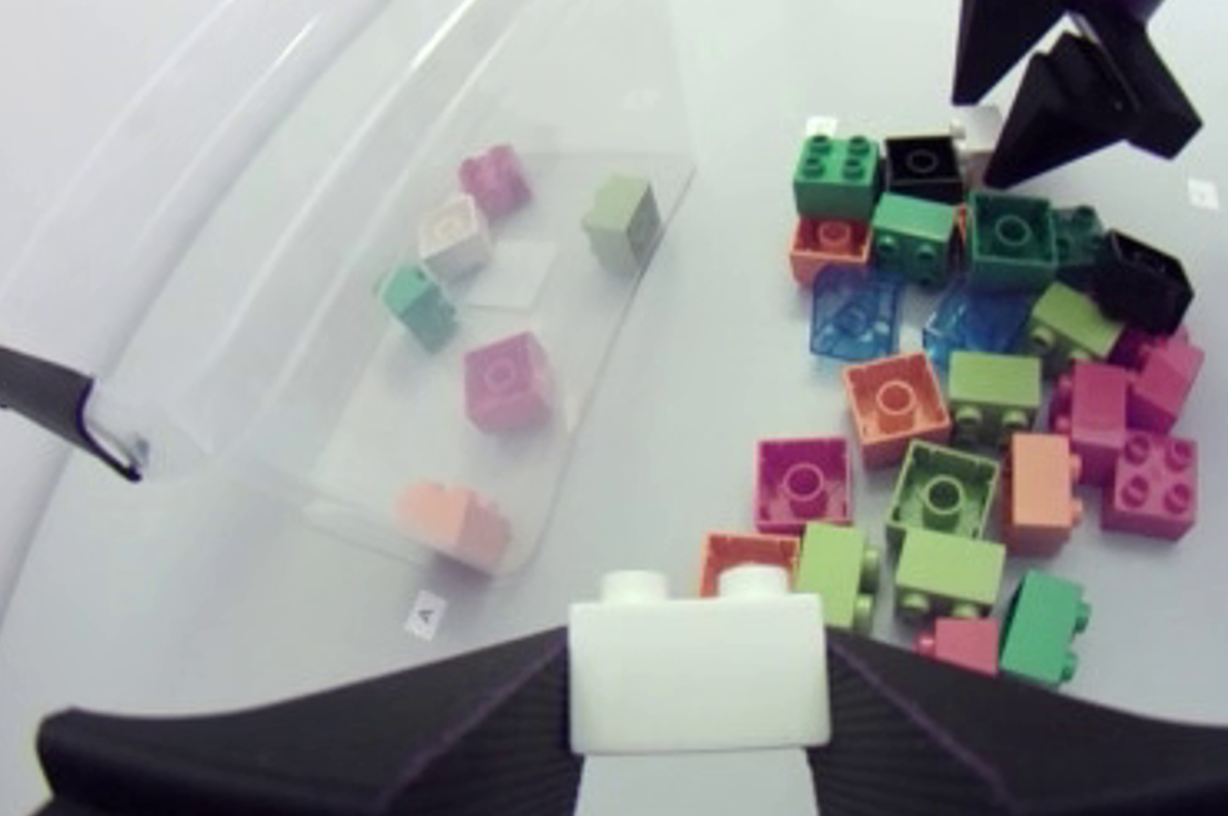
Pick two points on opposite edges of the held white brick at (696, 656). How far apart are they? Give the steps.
Real span ≈ 2.0 cm
Edges: (696, 598), (696, 751)
Apparent span = 751 − 598 = 153 px
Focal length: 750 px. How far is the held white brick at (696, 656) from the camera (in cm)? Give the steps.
Distance from the camera = focal length × real span / apparent span = 750 × 2.0 / 153 = 9.8 cm
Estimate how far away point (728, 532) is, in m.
0.269
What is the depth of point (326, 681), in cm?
28.0
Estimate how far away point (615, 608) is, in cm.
9.5
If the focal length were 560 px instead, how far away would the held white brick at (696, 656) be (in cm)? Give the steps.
Distance from the camera = focal length × real span / apparent span = 560 × 2.0 / 153 = 7.3 cm
